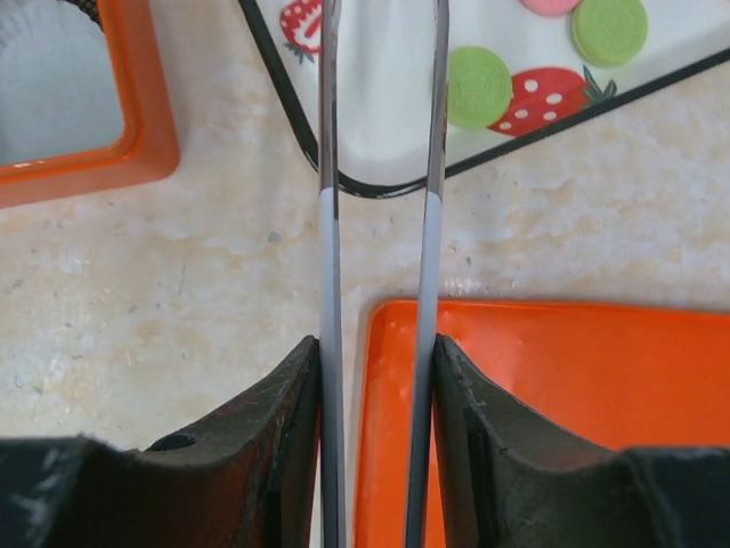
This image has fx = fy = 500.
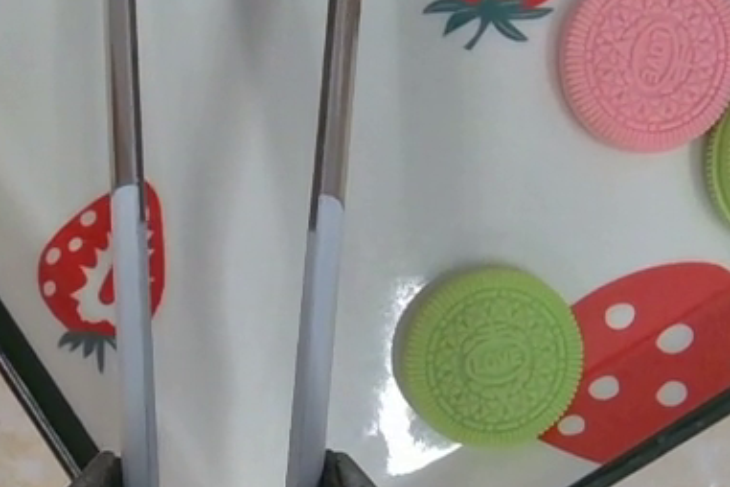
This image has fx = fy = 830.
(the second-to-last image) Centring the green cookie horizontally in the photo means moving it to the left.
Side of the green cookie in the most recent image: right.
